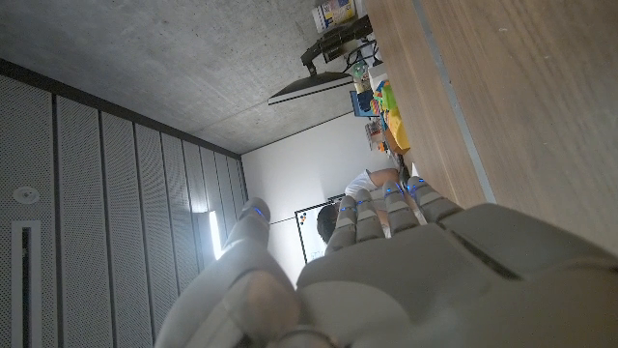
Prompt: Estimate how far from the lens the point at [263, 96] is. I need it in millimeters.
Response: approx. 1729 millimeters

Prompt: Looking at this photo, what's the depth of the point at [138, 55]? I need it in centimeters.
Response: approx. 114.0 centimeters

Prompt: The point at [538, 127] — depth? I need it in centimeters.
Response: approx. 15.2 centimeters

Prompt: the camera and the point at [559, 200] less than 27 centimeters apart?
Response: yes

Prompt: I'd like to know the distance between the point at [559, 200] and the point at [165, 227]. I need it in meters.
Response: approx. 1.855 meters

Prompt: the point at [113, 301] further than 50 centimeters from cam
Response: yes

